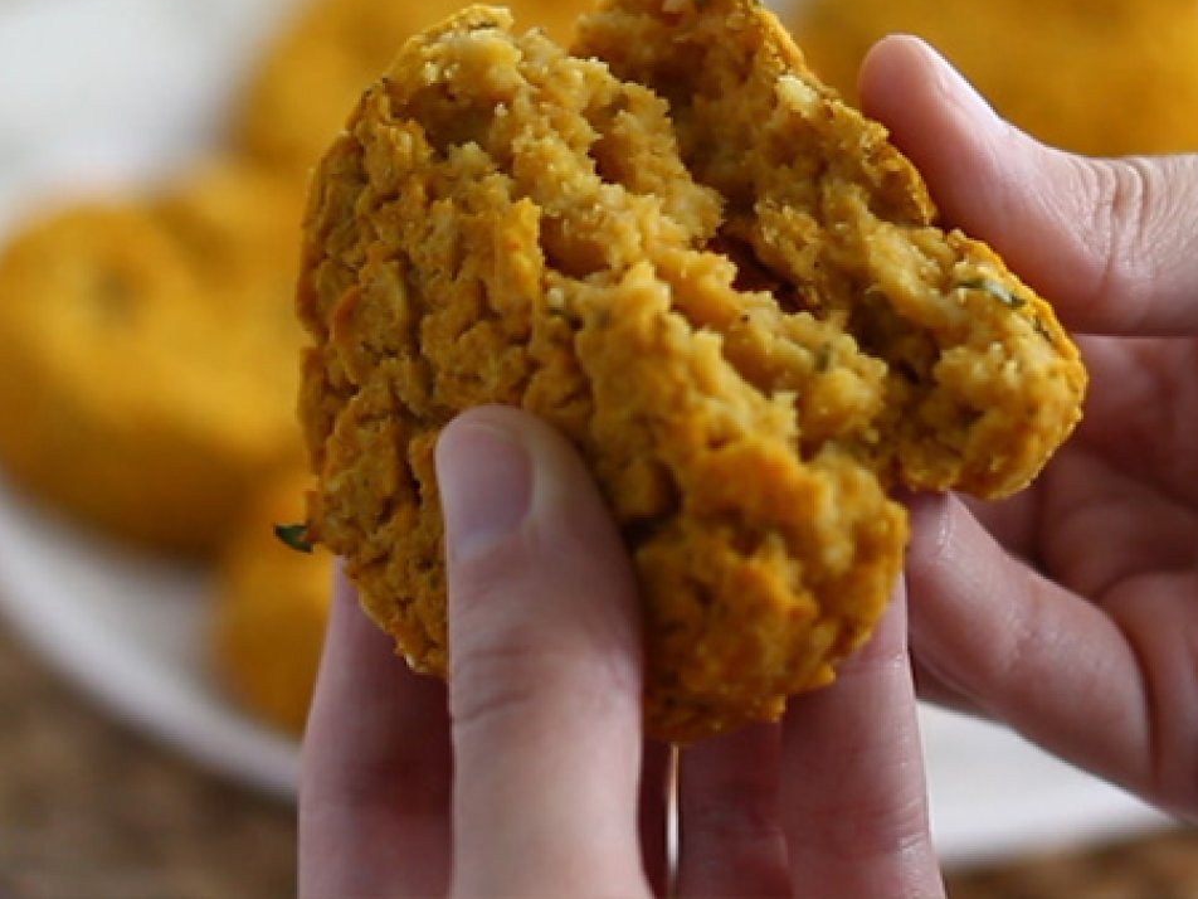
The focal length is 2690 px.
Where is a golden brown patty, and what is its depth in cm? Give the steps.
Pixel: (663, 326)
Edge pixels: (342, 134), (1007, 490)
Span in pixels = √((1007 - 342)² + (490 - 134)²) = 754 px
True span ≈ 7.4 cm
Depth = focal length · true span / span in pixels = 2690 · 7.4 / 754 = 26.4 cm
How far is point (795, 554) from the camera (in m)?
0.248
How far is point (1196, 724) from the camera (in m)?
0.326
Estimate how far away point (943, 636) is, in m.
0.312
